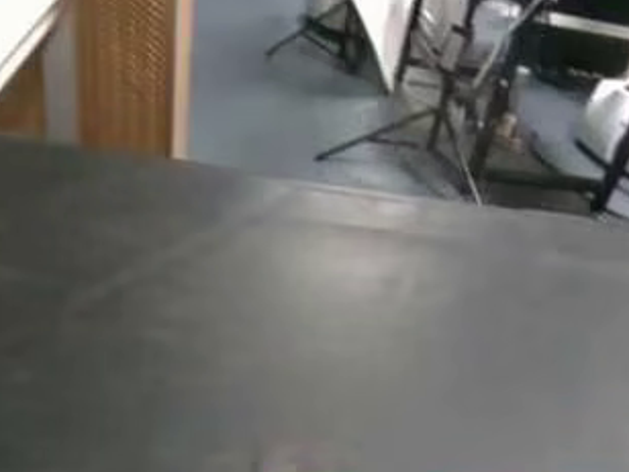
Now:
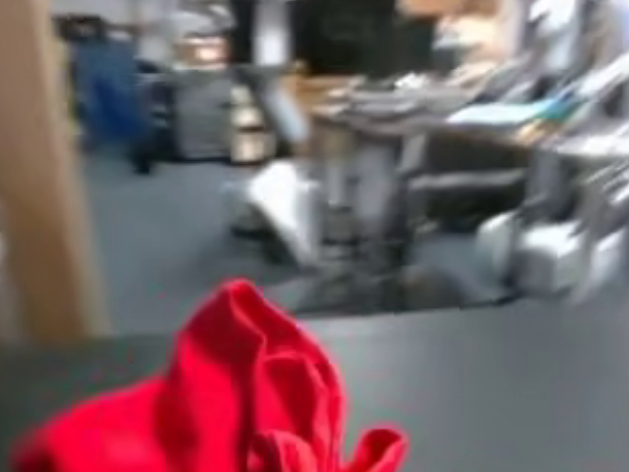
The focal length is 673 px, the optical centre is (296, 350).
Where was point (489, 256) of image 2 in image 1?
[595, 126]
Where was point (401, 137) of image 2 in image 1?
out of view
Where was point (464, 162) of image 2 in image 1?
[591, 3]
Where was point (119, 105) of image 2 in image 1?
out of view
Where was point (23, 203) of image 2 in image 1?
out of view
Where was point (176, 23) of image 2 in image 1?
out of view
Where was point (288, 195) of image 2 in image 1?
out of view
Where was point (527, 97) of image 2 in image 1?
out of view
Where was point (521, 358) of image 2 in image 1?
out of view
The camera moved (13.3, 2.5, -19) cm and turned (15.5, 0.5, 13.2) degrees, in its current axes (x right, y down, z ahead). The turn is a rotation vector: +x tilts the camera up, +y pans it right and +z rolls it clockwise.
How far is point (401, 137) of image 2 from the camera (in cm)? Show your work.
Same point in image 1: out of view, so can't triangulate
Estimated depth ~ 221.1 cm
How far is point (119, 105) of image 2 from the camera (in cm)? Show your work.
Same point in image 1: out of view, so can't triangulate
Estimated depth ~ 701.9 cm
